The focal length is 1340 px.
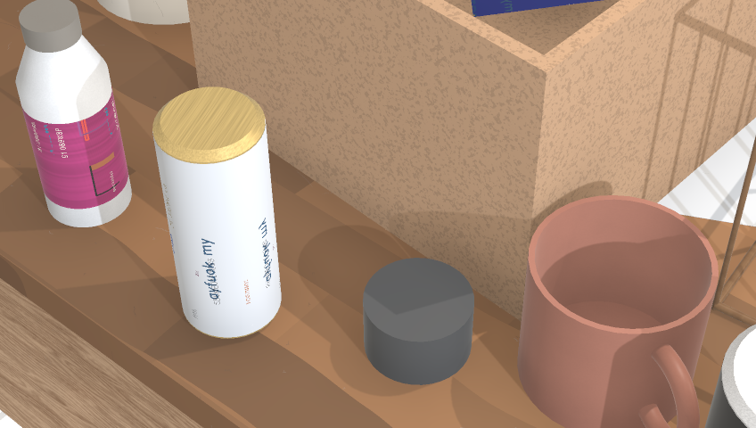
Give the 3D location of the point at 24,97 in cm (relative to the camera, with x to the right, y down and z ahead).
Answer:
(-18.6, -6.1, 70.8)

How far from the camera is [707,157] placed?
80.1 cm

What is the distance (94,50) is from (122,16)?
0.645ft

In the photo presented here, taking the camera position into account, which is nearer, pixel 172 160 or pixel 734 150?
pixel 172 160

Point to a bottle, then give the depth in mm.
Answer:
(71, 118), 710 mm

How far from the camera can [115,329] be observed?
71.4cm

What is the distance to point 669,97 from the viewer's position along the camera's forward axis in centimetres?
71.2

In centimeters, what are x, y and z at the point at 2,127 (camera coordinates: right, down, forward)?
(-23.2, -5.3, 82.8)

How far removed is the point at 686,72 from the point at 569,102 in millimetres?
115

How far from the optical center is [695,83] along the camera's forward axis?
729 millimetres

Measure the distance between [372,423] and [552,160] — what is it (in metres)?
0.158

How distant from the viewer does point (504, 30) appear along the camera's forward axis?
88.8 centimetres

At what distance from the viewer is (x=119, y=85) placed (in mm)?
856

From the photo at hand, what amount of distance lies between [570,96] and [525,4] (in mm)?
200

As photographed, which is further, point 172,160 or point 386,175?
point 386,175

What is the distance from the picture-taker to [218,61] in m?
0.799

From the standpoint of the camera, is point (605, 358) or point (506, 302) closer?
point (605, 358)

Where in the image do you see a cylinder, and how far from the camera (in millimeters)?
(418, 320), 671 millimeters

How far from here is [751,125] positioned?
0.824 m
